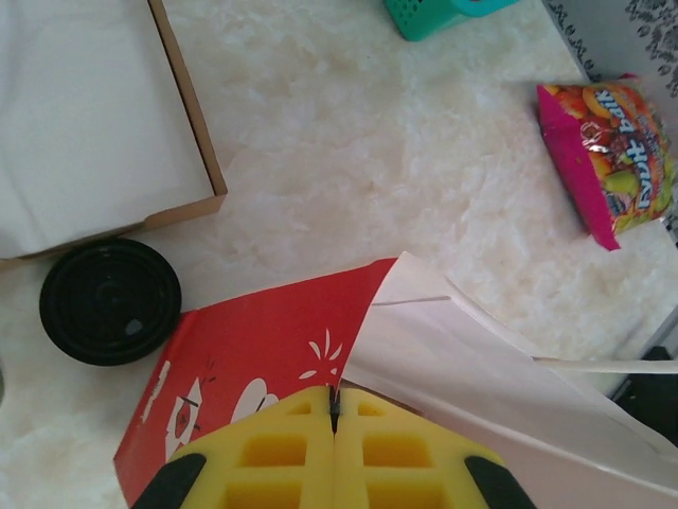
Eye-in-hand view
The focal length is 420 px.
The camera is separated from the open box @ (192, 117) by 34 cm.
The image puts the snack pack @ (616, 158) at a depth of 48 cm.
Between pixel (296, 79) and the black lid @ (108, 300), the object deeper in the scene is pixel (296, 79).
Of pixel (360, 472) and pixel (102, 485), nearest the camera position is pixel (360, 472).
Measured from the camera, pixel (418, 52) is 47 cm away.
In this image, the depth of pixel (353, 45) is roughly 44 cm.
